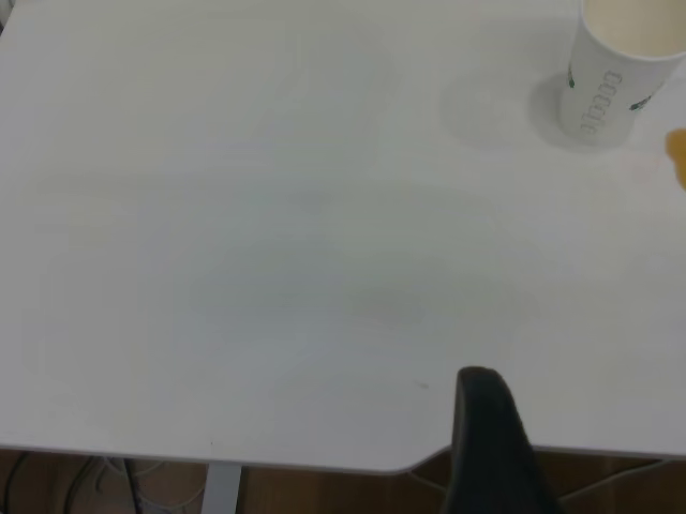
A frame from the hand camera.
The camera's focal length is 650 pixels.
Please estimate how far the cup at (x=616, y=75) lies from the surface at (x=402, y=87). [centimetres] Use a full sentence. The segment joining the cup at (x=616, y=75) and the surface at (x=402, y=87) has a length of 18.7 centimetres.
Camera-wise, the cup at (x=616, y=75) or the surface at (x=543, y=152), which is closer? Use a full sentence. Comparing how far the cup at (x=616, y=75) and the surface at (x=543, y=152) are from the camera, the nearer is the cup at (x=616, y=75).
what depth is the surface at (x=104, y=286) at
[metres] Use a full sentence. The z-distance from the camera to the surface at (x=104, y=286) is 0.500 metres.
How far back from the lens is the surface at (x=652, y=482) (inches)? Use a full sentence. From the viewpoint of this photo, the surface at (x=652, y=482) is 46.6 inches away.
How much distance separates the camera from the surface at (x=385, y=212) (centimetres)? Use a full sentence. The distance between the lens and the surface at (x=385, y=212) is 52.7 centimetres.
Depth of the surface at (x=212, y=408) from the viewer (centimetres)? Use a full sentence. Measured from the camera, the surface at (x=212, y=408) is 45.8 centimetres away.
